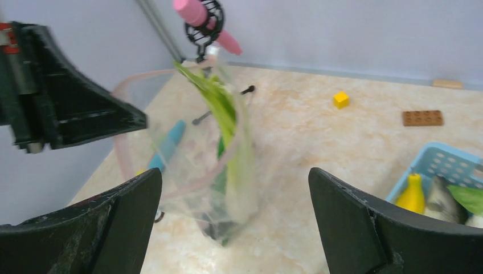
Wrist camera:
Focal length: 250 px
Along the gripper's forward direction, how far do the fingertips have left to the grey fish? 2.7 inches
how much to nudge the hand left or right for the grey fish 11.8 inches right
